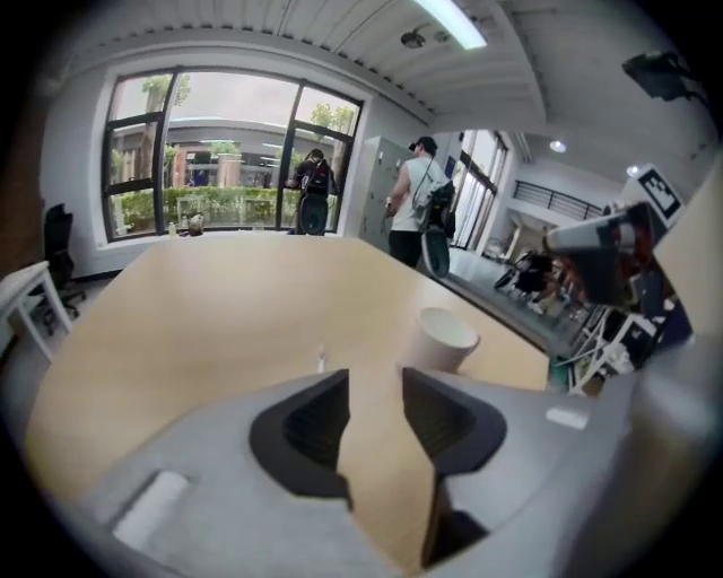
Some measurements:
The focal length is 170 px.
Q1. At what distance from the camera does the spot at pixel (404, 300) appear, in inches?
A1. Approximately 16.0 inches.

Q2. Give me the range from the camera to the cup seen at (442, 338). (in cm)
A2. 17.7 centimetres from the camera.

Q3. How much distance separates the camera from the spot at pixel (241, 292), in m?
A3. Maybe 0.289 metres.

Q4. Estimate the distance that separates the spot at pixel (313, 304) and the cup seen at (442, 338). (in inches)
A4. It comes to 9.2 inches.

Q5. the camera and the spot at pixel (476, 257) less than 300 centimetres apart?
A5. no

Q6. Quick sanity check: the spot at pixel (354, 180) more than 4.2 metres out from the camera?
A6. no

